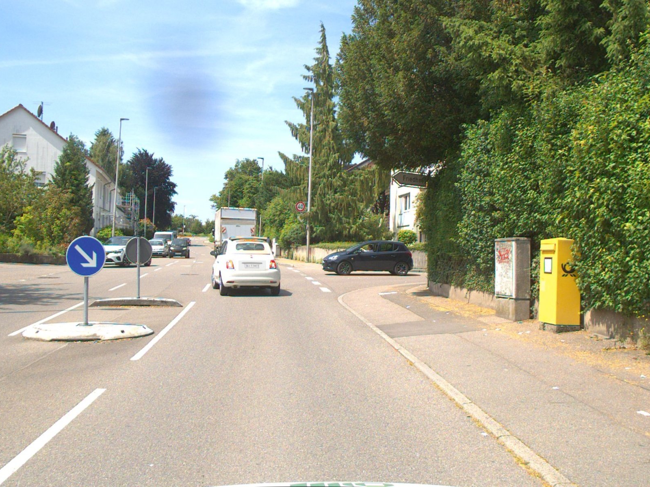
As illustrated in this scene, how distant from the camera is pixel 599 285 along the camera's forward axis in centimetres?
894

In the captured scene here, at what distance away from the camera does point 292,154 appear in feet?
152

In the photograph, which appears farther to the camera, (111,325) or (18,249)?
(18,249)

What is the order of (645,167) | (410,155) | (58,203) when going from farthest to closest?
(58,203) → (410,155) → (645,167)

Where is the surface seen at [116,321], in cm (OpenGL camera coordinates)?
(-384, -136, -1198)

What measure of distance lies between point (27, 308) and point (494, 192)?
388 inches

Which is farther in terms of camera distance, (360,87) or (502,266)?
(360,87)

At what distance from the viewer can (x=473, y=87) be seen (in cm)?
1304

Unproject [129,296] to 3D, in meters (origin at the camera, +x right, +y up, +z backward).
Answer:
(-5.06, -1.30, -16.86)

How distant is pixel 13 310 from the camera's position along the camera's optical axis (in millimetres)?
13471

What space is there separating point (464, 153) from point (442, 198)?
7.76ft

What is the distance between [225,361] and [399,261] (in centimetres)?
2097

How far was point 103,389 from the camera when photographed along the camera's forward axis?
21.5 ft

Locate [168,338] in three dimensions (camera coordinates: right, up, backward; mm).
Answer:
(-2379, -1378, -9911)

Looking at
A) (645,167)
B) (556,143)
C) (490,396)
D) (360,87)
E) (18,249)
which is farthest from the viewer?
(18,249)

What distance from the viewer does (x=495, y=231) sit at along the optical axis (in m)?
12.3

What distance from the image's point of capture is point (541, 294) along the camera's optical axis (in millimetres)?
10554

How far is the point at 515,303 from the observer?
1114cm

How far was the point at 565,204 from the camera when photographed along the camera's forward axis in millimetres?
9759

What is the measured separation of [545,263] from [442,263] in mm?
6000

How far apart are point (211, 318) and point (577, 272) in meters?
6.57

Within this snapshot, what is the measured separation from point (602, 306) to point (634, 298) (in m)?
0.75

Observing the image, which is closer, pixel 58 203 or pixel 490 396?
pixel 490 396
